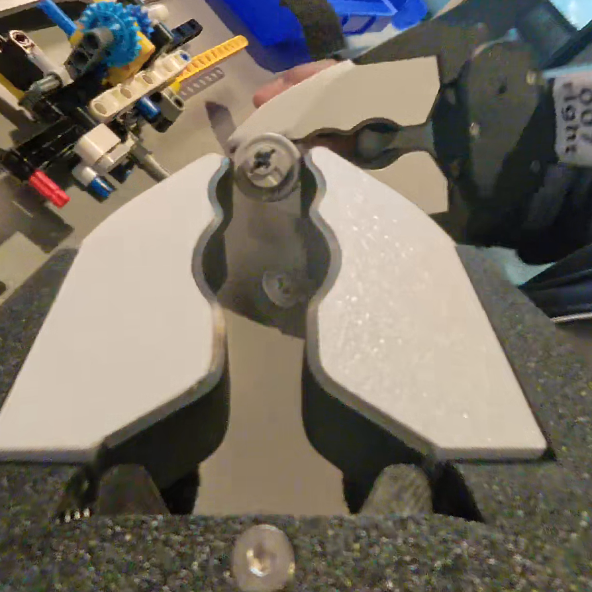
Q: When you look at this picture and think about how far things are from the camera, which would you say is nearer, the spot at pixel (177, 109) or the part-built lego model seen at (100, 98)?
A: part-built lego model seen at (100, 98)
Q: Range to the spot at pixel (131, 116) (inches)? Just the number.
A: 8
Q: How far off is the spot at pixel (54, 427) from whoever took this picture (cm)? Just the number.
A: 7
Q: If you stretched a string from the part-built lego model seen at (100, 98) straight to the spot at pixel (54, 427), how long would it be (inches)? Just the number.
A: 5
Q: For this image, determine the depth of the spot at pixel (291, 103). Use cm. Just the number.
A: 18
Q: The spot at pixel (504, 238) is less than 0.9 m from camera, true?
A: Yes.
